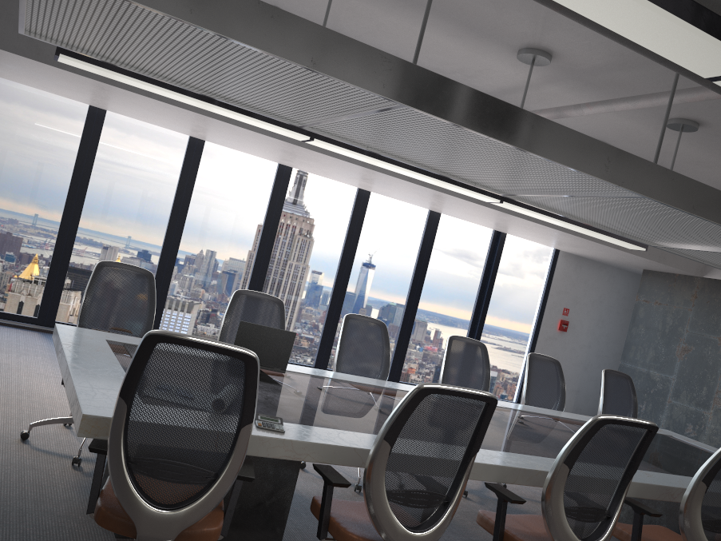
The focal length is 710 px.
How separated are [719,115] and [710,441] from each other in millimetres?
5072

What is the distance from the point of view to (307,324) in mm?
9267

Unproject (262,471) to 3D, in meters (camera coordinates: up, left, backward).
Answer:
(-1.02, 0.50, -3.59)

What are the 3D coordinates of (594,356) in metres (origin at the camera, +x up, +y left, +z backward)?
(-1.37, -3.76, -11.45)

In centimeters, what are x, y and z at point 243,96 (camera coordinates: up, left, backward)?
(100, 67, -405)

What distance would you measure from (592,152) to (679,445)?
3.26 metres

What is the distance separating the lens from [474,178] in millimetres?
4909

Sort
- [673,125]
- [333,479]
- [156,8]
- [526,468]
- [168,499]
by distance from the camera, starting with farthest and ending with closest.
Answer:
[673,125], [526,468], [333,479], [156,8], [168,499]

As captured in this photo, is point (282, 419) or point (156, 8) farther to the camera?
point (282, 419)

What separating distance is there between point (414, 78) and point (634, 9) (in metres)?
1.29

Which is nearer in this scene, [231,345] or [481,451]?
[231,345]

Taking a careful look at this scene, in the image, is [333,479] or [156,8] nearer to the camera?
[156,8]

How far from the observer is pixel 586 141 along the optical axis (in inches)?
148

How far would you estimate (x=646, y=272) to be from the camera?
34.3 ft

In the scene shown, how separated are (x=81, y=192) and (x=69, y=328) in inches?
162

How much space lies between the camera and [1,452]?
4.01 metres

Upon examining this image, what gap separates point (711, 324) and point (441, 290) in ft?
11.6

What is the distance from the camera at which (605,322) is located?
11.5 m

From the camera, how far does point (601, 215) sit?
5.15m

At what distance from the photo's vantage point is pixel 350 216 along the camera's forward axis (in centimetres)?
938

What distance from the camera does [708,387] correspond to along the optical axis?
30.1 feet

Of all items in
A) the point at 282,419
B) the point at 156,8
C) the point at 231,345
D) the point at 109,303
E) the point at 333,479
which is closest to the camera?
the point at 231,345

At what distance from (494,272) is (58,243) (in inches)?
234
